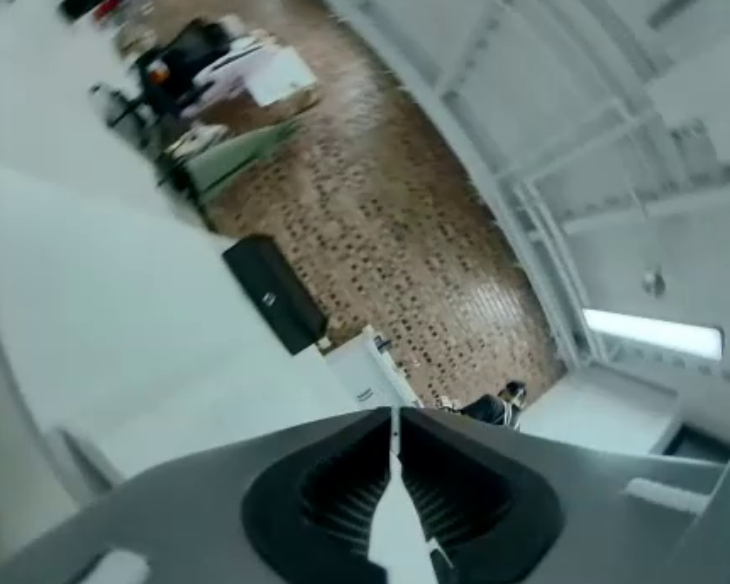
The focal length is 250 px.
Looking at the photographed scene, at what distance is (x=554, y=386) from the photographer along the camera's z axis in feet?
7.509

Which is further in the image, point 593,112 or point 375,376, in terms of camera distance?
point 375,376

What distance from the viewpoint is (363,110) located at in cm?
211.7

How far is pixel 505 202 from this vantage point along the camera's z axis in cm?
214.5

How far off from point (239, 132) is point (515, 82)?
2.433 m

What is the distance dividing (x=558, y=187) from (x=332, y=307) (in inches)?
87.90

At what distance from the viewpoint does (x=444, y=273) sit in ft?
7.303

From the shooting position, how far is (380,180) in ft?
7.088

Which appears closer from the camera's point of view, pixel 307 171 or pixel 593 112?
pixel 593 112

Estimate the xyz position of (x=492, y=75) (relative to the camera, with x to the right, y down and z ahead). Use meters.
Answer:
(1.028, -1.857, 1.603)

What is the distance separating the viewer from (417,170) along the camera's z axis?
85.42 inches

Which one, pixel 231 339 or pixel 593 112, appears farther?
pixel 593 112

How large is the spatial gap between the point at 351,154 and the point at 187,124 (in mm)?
1537

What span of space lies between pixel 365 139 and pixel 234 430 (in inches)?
96.79

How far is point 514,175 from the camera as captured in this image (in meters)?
2.050

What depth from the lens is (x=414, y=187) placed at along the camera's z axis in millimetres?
2176

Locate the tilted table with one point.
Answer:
(104, 320)

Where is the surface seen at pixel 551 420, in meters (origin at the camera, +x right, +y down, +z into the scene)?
(1.798, 1.289, 1.964)
